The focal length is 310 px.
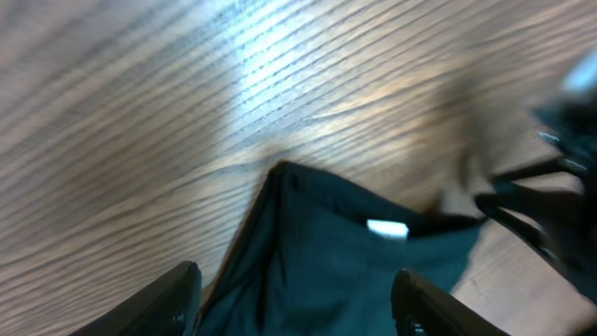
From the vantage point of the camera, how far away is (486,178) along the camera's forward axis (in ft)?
0.851

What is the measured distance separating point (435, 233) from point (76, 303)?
0.265 m

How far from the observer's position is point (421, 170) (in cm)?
24.0

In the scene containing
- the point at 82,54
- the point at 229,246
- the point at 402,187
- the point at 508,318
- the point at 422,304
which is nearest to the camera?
the point at 422,304

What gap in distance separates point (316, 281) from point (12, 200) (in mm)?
197

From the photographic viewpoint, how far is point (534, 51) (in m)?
0.237

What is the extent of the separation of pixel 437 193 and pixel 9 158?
284 millimetres

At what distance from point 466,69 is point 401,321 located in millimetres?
204

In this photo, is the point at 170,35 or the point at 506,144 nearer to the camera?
the point at 170,35

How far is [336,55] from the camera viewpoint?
0.198 m

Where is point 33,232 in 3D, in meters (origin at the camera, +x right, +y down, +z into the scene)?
(-0.156, 0.038, 0.179)

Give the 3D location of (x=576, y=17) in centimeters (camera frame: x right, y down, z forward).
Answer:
(21.7, -11.7, 23.9)

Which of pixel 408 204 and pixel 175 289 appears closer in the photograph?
pixel 175 289

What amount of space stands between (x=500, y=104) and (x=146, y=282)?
29.4 centimetres

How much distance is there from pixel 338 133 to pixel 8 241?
0.688 feet

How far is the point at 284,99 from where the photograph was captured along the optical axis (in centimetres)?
19.7

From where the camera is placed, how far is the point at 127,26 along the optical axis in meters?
0.164

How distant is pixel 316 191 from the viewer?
0.217 metres

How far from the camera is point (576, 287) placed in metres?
0.182

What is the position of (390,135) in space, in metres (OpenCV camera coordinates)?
(0.067, -0.024, 0.224)

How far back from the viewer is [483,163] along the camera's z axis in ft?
0.834

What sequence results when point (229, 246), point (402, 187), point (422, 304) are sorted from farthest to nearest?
point (402, 187) > point (229, 246) > point (422, 304)
